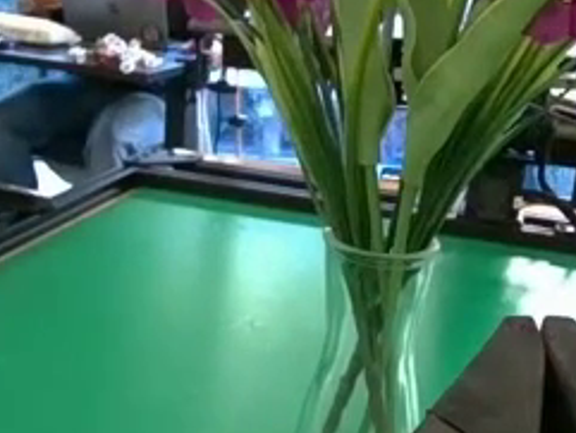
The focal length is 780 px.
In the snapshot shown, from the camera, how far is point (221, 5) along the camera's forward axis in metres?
0.302

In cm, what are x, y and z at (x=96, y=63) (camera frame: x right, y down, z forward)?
(-50.6, -42.3, 231.0)

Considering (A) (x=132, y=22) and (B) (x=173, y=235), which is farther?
(A) (x=132, y=22)

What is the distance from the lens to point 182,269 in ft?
2.219

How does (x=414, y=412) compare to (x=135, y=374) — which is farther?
(x=135, y=374)

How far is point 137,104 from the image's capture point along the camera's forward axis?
2650mm

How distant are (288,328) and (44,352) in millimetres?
157

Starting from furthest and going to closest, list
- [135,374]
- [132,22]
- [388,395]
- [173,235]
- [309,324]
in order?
[132,22], [173,235], [309,324], [135,374], [388,395]

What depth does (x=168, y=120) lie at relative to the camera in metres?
2.651

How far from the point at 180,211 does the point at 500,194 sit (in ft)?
1.084

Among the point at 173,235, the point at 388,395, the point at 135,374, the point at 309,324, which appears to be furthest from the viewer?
the point at 173,235

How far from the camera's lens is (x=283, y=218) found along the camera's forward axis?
0.826 metres

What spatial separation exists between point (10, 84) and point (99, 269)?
232.2cm

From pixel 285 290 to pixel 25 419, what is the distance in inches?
9.32

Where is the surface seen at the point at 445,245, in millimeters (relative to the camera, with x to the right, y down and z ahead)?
(162, 30, 782)

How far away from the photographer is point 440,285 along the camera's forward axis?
67.3 centimetres

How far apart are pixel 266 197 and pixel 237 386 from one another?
15.15 inches

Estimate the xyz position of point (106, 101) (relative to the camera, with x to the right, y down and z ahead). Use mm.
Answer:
(-563, -372, 2708)

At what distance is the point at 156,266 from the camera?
67.9cm

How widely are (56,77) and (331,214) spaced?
2570mm

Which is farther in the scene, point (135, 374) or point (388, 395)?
point (135, 374)

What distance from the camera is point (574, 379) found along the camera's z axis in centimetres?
7.9

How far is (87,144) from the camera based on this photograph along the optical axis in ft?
9.081
